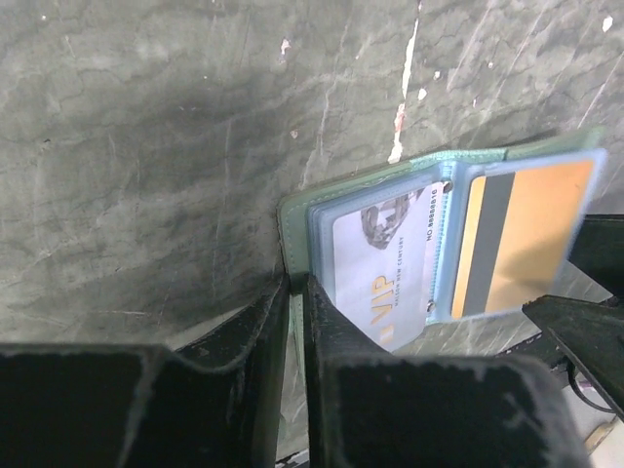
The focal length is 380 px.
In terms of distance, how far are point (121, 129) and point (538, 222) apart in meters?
0.173

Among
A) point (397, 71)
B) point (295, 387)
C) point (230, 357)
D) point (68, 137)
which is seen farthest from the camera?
point (295, 387)

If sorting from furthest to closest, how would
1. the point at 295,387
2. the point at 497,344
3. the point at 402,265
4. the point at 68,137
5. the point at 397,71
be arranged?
1. the point at 497,344
2. the point at 295,387
3. the point at 402,265
4. the point at 397,71
5. the point at 68,137

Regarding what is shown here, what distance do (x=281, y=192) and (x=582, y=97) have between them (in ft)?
0.560

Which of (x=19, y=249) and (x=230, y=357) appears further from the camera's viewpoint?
(x=19, y=249)

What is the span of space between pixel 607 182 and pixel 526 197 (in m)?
0.137

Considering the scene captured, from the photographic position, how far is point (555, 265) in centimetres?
19.2

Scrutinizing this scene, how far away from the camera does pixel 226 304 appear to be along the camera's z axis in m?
0.144

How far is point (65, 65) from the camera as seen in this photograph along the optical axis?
3.47 inches

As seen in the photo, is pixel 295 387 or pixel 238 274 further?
pixel 295 387

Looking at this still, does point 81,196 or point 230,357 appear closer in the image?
point 230,357

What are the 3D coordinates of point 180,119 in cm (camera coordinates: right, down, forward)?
(-3.6, -3.3, 10.6)

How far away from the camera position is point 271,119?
0.390 ft

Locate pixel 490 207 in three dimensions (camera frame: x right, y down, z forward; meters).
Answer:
(0.077, -0.013, 0.163)

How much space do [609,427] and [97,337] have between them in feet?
2.991

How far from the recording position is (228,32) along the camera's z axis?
0.333 feet

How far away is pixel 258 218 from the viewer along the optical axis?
0.133 m

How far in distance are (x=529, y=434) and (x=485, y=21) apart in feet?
0.509

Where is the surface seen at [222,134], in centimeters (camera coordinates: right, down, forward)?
(-2.6, -3.0, 11.3)

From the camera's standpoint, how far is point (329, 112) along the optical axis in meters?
0.127

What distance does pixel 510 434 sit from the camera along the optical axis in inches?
1.16

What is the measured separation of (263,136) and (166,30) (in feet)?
0.128

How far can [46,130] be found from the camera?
92mm
